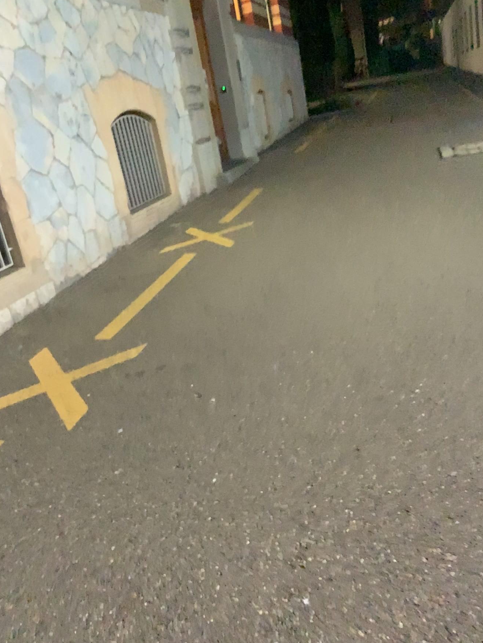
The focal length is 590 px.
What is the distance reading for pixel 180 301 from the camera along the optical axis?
14.7ft

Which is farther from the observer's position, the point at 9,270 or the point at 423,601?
the point at 9,270

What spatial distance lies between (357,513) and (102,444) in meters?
1.30

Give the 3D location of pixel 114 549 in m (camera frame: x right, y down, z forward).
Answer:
(-0.46, 0.82, 2.16)

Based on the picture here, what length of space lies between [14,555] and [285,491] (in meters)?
1.04

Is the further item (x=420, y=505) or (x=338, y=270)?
(x=338, y=270)

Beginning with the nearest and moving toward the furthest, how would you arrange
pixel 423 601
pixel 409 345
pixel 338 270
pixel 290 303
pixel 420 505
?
pixel 423 601, pixel 420 505, pixel 409 345, pixel 290 303, pixel 338 270

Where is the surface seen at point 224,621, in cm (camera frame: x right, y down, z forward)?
(-5, 89, 179)

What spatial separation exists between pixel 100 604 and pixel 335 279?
2.98 m

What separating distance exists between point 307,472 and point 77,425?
51.2 inches

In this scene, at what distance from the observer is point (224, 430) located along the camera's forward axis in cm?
278

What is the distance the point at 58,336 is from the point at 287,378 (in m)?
1.99

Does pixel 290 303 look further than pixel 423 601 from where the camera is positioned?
Yes

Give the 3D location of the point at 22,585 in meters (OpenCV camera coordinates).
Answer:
(-0.76, 0.91, 2.08)

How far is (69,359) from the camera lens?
3868 mm

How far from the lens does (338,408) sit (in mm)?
2774

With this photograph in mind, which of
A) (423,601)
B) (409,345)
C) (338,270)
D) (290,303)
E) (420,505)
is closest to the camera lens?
(423,601)

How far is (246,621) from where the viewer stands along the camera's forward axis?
1.78 metres

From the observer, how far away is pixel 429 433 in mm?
2481

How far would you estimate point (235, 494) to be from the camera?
7.65ft

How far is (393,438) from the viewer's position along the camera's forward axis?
8.17 feet

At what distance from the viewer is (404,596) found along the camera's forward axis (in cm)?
177

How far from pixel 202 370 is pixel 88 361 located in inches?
32.4
